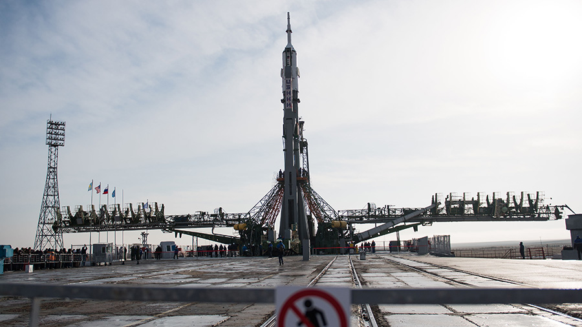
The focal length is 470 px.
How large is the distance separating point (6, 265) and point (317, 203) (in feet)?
138

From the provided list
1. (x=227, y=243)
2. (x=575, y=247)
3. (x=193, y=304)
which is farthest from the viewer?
(x=227, y=243)

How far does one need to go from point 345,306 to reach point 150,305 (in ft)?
33.0

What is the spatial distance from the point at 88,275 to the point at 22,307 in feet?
40.9

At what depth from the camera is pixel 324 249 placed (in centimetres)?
6322

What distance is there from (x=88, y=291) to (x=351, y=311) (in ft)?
24.9

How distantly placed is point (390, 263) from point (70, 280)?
19.1 m

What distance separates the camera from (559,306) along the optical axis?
1025cm

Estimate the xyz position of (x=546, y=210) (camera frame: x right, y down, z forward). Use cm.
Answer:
(4228, 788, 7850)

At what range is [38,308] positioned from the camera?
3807 mm

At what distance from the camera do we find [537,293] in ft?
9.78

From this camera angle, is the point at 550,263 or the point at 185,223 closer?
the point at 550,263

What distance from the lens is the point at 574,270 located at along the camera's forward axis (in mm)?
19172

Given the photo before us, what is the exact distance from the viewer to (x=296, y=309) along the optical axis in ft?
9.61

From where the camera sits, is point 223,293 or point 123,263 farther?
point 123,263

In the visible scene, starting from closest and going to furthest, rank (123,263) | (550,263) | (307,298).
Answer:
(307,298) → (550,263) → (123,263)

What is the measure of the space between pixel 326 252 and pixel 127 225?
34.7 m

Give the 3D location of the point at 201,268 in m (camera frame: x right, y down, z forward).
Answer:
(-5.45, 6.40, 28.83)

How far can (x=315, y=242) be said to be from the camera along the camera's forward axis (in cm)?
6544

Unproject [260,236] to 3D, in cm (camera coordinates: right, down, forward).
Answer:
(-387, 937, 6100)

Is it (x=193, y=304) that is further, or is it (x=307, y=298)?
(x=193, y=304)

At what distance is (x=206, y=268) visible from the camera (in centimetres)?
2881

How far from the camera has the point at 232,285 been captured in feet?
51.8
